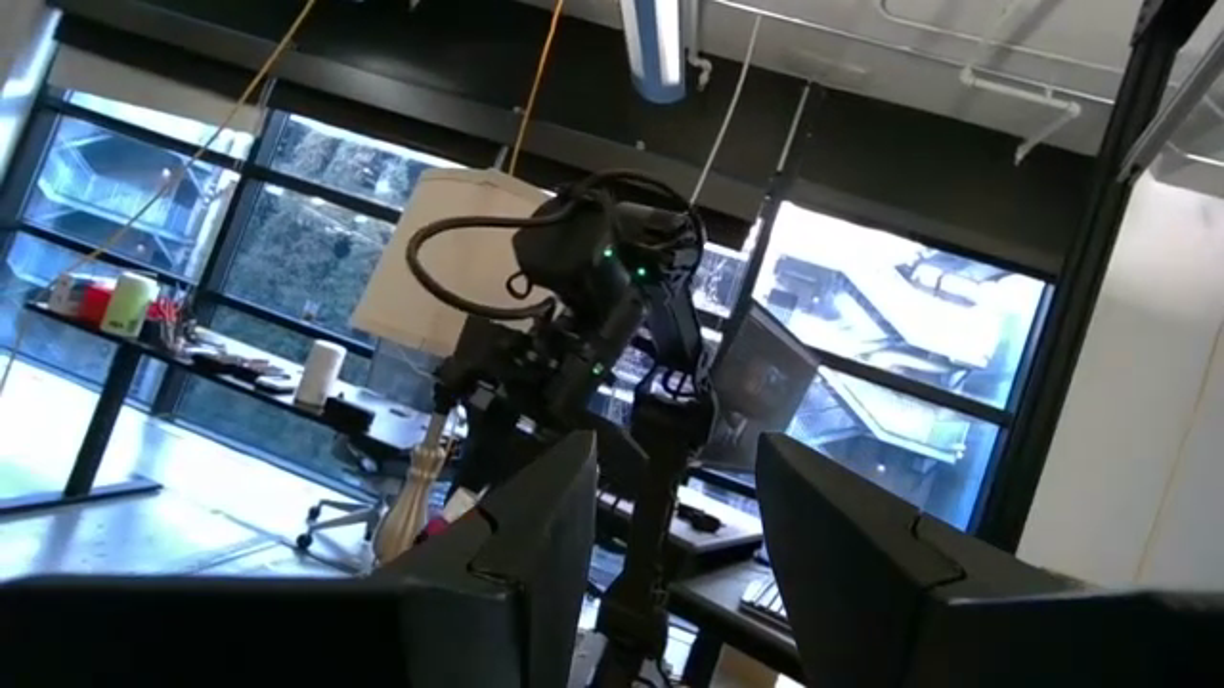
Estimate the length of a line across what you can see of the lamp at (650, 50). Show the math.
Real size ≈ 20.1 cm
Edge pixels: (627, 53), (681, 48)
Size in the image = sqrt((681 - 627)^2 + (53 - 48)^2) = 54 px
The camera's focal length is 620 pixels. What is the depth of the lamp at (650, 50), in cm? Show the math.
Depth = focal length * real size / size in the image = 620 * 20.1 / 54 = 230.8 cm
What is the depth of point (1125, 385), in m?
2.913
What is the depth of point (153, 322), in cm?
227.7
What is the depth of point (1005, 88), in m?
3.091
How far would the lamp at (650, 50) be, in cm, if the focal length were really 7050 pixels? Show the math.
Depth = focal length * real size / size in the image = 7050 * 20.1 / 54 = 2624.2 cm
